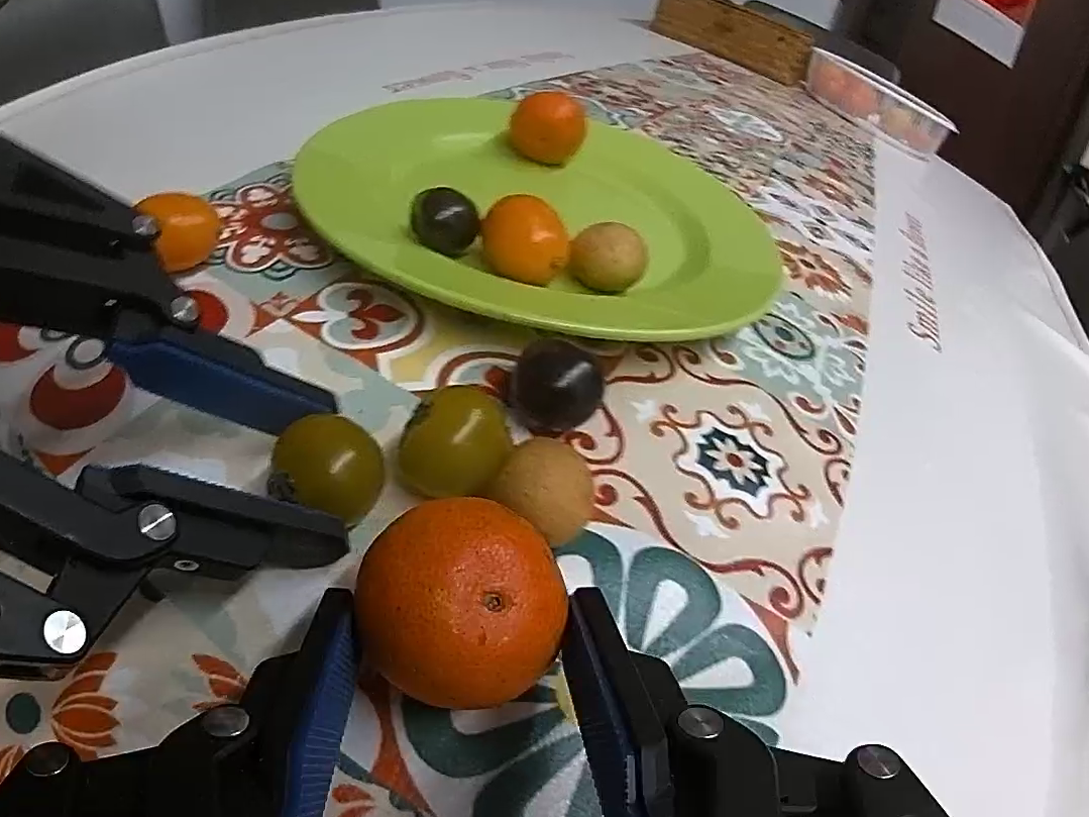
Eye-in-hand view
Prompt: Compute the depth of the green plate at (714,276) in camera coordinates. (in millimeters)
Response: Approximately 240 millimeters.

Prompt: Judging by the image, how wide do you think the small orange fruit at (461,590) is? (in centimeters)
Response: Best guess: 3.8 centimeters.

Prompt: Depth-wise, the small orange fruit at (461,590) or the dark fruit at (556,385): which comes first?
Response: The small orange fruit is nearer the lens.

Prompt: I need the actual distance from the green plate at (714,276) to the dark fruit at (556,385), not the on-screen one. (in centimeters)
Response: Somewhere around 11.7 centimeters.

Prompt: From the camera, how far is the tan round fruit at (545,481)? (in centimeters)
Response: Its depth is about 14.3 centimeters.

